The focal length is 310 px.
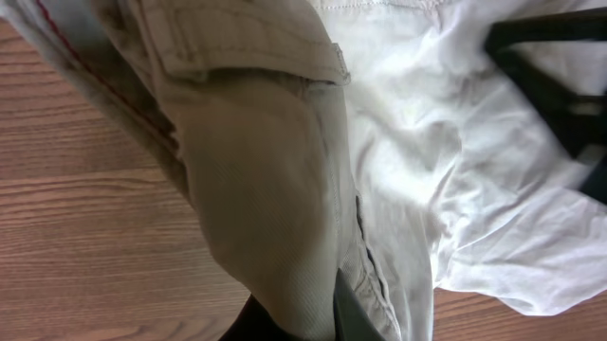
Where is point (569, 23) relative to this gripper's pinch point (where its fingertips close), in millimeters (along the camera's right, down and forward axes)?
(121, -101, 44)

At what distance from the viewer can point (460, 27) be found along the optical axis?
0.650ft

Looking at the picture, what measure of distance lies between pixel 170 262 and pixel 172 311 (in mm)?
58

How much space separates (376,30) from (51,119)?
235mm

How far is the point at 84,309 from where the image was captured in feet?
0.933

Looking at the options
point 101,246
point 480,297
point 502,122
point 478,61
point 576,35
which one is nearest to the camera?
point 576,35

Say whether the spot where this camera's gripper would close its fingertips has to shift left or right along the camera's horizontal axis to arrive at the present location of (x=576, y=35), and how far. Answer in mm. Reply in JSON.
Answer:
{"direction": "right", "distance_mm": 121}

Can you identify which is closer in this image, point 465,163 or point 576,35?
point 576,35

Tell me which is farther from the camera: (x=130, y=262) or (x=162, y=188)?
(x=130, y=262)

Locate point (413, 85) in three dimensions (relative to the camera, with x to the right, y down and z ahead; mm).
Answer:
(77, -61, 219)

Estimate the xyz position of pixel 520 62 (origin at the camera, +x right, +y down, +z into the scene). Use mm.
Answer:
(115, -58, 162)

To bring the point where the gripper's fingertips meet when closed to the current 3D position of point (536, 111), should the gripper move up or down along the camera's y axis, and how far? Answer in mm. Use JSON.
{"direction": "up", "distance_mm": 65}

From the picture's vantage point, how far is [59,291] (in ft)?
0.903

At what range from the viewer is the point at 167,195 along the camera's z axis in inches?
9.69

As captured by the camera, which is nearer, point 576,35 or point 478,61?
point 576,35

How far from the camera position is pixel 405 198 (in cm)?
24.3

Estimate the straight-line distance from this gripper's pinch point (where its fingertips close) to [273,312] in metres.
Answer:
0.031

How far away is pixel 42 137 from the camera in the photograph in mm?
223

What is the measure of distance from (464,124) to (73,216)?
31.6 centimetres

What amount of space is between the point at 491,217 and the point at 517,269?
0.204ft

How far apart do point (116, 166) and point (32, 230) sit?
97 millimetres

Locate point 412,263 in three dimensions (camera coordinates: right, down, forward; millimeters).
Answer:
(87, 75, 250)

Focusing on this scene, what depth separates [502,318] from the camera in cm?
32.6

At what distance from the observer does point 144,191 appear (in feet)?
0.800

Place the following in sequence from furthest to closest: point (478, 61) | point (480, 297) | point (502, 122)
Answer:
1. point (480, 297)
2. point (502, 122)
3. point (478, 61)

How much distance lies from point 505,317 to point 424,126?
0.247 meters

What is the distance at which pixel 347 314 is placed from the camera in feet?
0.207
